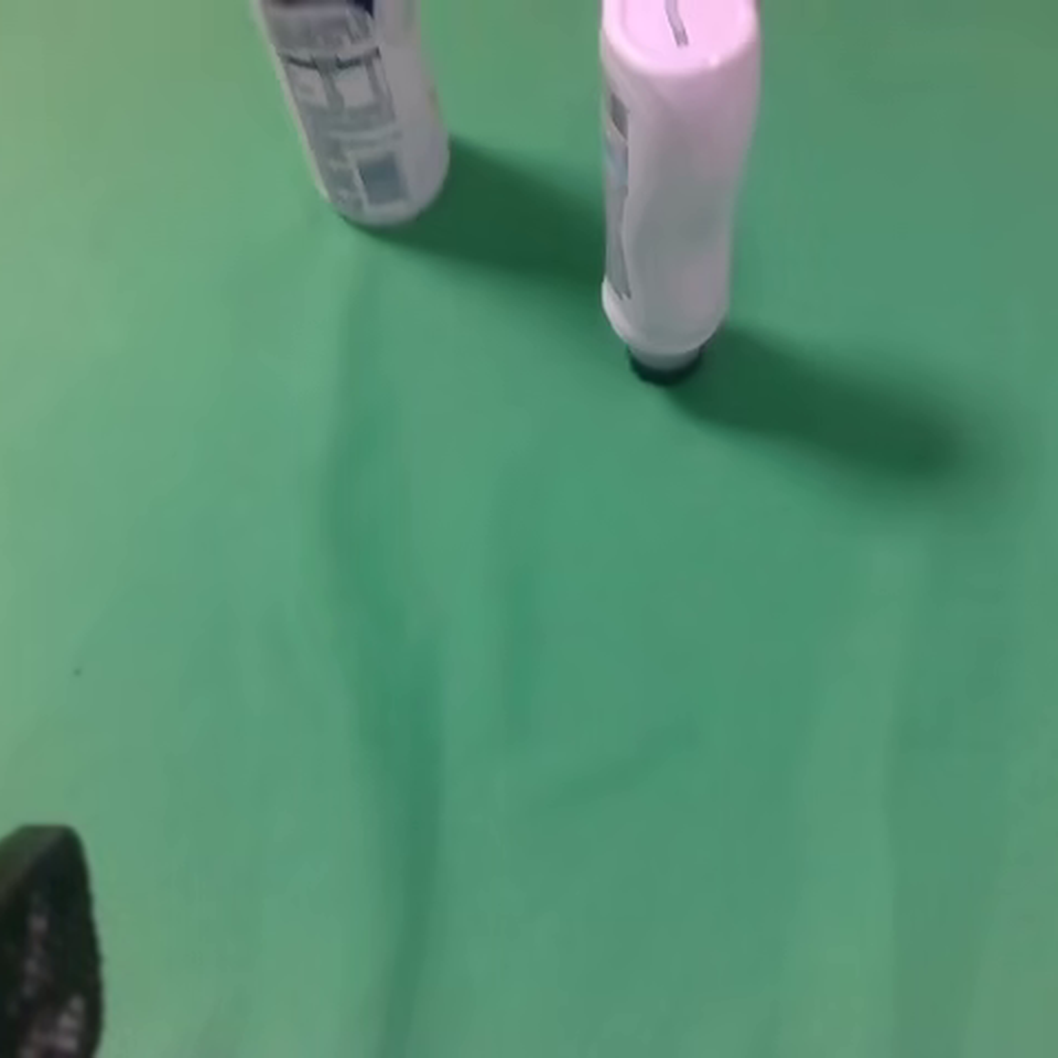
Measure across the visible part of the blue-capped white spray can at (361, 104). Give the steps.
Physical size ≈ 4.6 cm
Opposite edges: (295, 119), (435, 89)
Apparent size = √((435 − 295)² + (119 − 89)²) = 143 px
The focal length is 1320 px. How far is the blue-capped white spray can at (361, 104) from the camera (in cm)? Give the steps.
Depth = focal length × physical size ÷ apparent size = 1320 × 4.6 ÷ 143 = 42.5 cm
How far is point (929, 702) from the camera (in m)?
0.385
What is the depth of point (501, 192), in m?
0.476
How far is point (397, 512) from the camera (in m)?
0.424
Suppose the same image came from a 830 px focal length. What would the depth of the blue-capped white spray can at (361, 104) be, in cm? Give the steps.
Depth = focal length × physical size ÷ apparent size = 830 × 4.6 ÷ 143 = 26.7 cm
